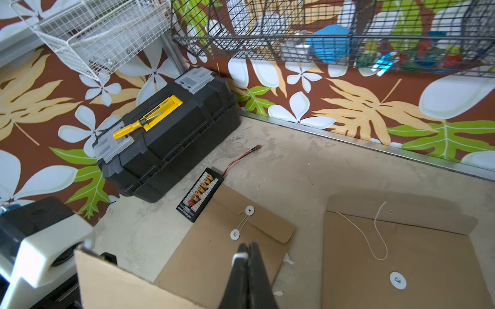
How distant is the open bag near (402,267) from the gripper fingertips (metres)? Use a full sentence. The open bag near (402,267) is located 0.386 m from the end effector's fingertips.
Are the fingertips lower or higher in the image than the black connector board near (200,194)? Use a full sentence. The fingertips are lower in the image.
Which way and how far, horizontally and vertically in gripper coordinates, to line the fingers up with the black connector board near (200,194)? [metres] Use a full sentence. In the gripper's own frame, pointing the fingers straight at the black connector board near (200,194) calls for a shift of 0.135 m to the left and 0.229 m down.
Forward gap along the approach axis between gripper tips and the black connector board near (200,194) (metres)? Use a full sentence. The forward distance from the fingertips along the approach axis to the black connector board near (200,194) is 0.333 m.
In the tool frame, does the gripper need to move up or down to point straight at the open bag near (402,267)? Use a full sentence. To aim directly at the open bag near (402,267), the end effector must shift, in its own frame, down.
